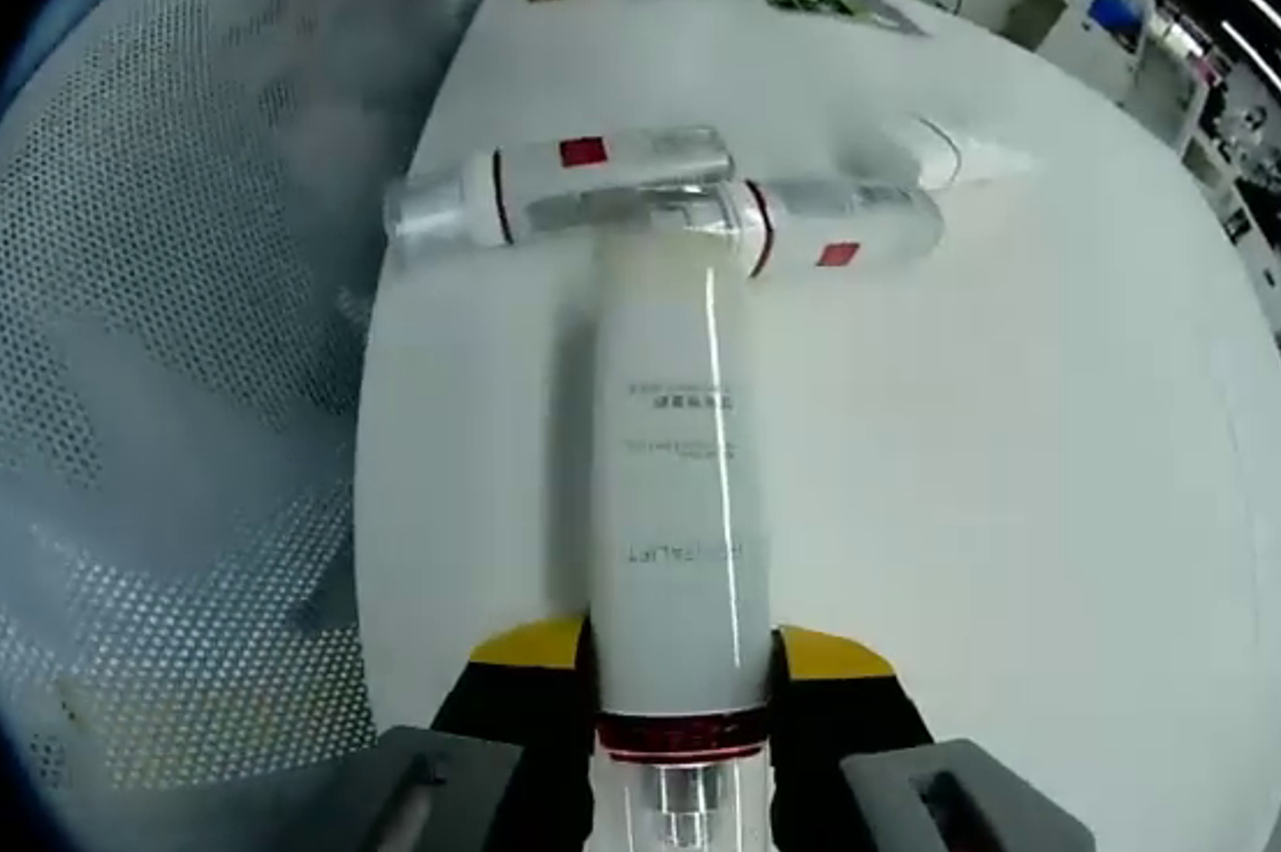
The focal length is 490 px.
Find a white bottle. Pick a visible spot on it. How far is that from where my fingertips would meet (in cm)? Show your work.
Where the fingertips would meet: at (727, 602), depth ≈ 12.8 cm
White bottle: at (679, 584), depth ≈ 9.1 cm
Forward = object depth − fingertip depth = 9.1 − 12.8 = -3.7 cm
Right of the fingertips ≈ -1.3 cm
Down from the fingertips ≈ -2.0 cm
Distance = √(forward² + right² + down²) = √((-3.7)² + (-1.3)² + (-2.0)²) = 4.4 cm
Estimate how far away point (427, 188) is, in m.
0.138
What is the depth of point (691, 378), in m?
0.106
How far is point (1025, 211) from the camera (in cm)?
22.7
